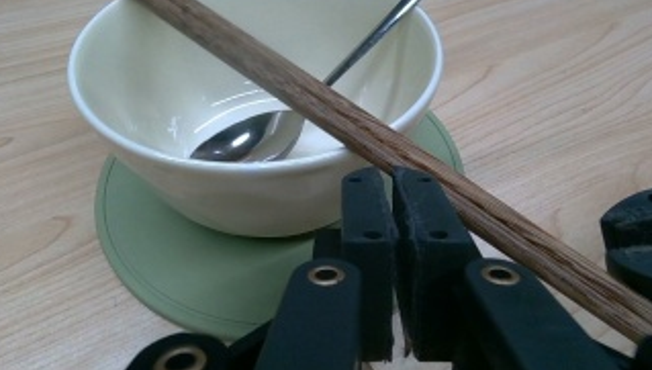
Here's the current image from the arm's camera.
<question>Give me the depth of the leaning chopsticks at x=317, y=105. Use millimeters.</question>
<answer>108 millimeters.</answer>
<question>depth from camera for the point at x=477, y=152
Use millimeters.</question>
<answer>213 millimeters.</answer>
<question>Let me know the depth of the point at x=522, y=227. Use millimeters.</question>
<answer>86 millimeters.</answer>
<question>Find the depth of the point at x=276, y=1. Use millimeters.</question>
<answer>195 millimeters.</answer>
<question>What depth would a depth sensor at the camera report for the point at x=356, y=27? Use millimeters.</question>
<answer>190 millimeters.</answer>
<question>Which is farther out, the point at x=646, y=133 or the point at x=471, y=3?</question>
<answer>The point at x=471, y=3.</answer>
